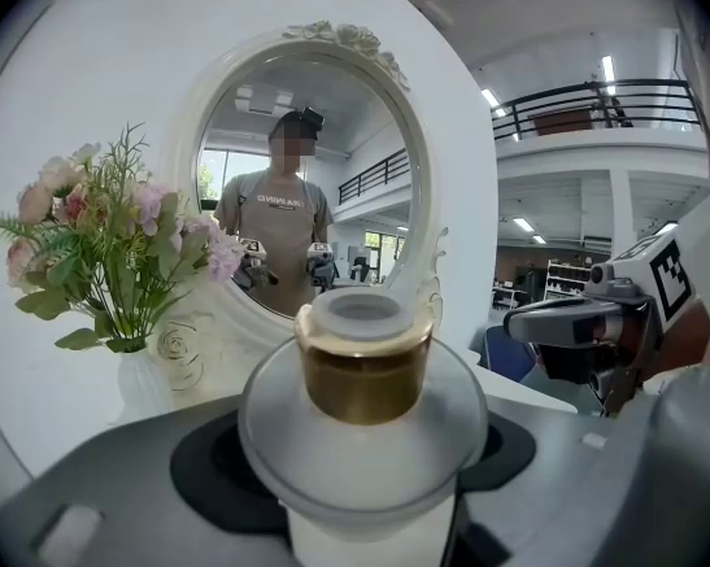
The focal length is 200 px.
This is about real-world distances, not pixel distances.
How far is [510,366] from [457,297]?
0.528 metres

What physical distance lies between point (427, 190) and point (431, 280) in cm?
21.9

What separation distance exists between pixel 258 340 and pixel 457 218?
607mm

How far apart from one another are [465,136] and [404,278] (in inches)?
23.62

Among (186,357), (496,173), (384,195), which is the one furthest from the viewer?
(384,195)

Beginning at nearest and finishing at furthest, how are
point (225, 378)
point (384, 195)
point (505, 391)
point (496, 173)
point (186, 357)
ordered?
point (186, 357) → point (225, 378) → point (505, 391) → point (496, 173) → point (384, 195)

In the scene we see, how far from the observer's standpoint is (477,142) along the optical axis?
62.9 centimetres

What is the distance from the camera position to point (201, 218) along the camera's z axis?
0.176 m

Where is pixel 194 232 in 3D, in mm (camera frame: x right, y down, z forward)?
(-160, -53, 163)

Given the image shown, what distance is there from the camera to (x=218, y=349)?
25.1 centimetres

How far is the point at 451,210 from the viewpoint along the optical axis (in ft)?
1.684

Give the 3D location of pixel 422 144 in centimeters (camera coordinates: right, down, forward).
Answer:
(15.7, -33.0, 40.1)

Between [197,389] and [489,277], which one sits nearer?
[197,389]

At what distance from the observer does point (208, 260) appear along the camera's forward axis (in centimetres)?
18.5

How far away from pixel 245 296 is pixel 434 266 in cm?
41.5

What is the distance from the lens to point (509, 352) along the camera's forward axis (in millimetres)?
751

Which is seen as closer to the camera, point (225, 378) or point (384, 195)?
point (225, 378)

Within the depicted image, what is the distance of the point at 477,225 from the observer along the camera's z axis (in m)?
0.654

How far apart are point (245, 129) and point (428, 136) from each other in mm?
5230

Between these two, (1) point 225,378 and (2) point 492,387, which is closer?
(1) point 225,378

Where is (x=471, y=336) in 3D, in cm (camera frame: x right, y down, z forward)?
(52.2, 23.2, 77.6)

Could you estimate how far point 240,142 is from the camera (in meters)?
3.734

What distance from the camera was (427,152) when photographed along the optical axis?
40.2 cm
